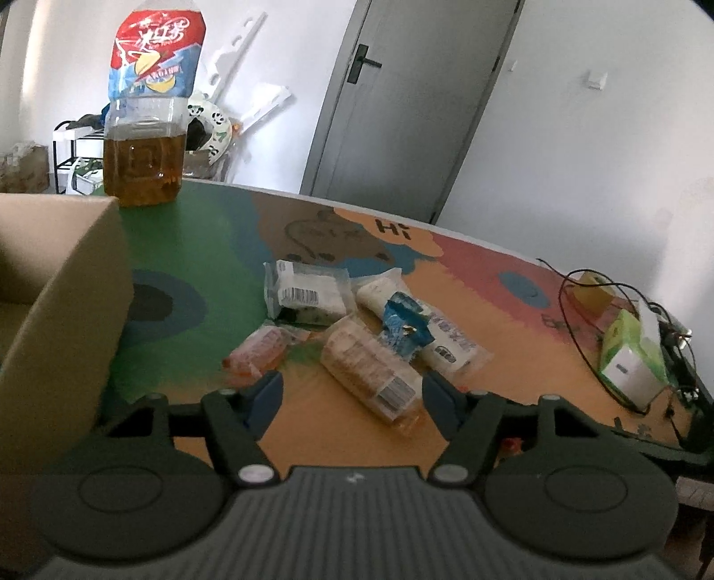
**Question:** I'd like the distance from the camera to the spot at pixel (181, 95).
[a] 6 inches [b] 4 inches [c] 11 inches
**Answer:** c

**Question:** At what distance from the camera does the spot at pixel (518, 292) appear?
[a] 10 inches [b] 17 inches [c] 31 inches
**Answer:** b

**Question:** In terms of distance to the camera, which is greater: the spot at pixel (284, 445) or the spot at pixel (491, 213)?
[a] the spot at pixel (491, 213) [b] the spot at pixel (284, 445)
**Answer:** a

**Question:** What's the 3D distance the spot at pixel (130, 130) to the spot at pixel (518, 292)?
[a] 10 inches [b] 21 inches [c] 15 inches [d] 30 inches
**Answer:** b

**Question:** I want to know how far the spot at pixel (168, 132) is from the camera.
[a] 12 inches [b] 7 inches
**Answer:** a

**Question:** Depth estimate for the spot at pixel (500, 181), please.
[a] 35 inches [b] 21 inches [c] 56 inches [d] 90 inches
**Answer:** c

**Question:** What's the camera's distance to the spot at pixel (130, 130)?
[a] 15 inches [b] 22 inches [c] 10 inches [d] 32 inches
**Answer:** c

